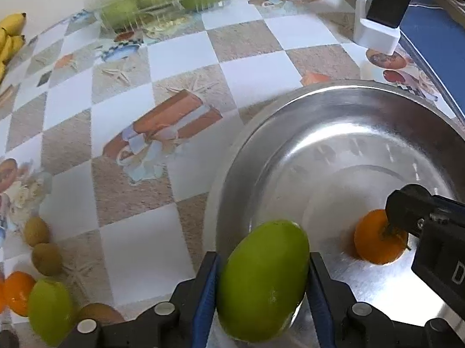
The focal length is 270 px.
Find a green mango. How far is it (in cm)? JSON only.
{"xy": [263, 279], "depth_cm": 9.7}
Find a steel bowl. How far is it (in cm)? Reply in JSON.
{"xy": [320, 158], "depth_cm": 19.8}
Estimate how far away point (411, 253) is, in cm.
17.6
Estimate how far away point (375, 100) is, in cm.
19.4
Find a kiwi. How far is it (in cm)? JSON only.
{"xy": [46, 257], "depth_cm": 14.8}
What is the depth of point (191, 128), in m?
0.21
